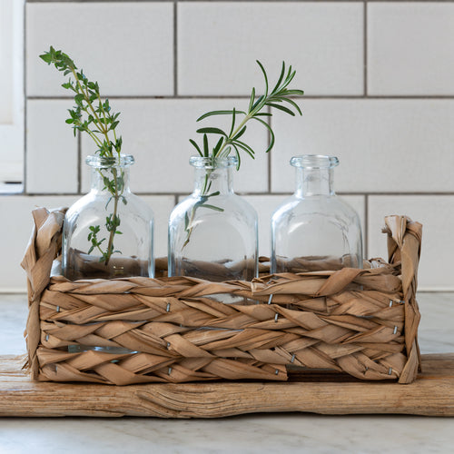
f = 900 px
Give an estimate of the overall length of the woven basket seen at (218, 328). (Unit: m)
0.229
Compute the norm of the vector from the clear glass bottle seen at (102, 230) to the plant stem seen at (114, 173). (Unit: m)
0.037
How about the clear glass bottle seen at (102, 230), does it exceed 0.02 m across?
yep
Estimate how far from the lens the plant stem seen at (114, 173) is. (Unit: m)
0.570
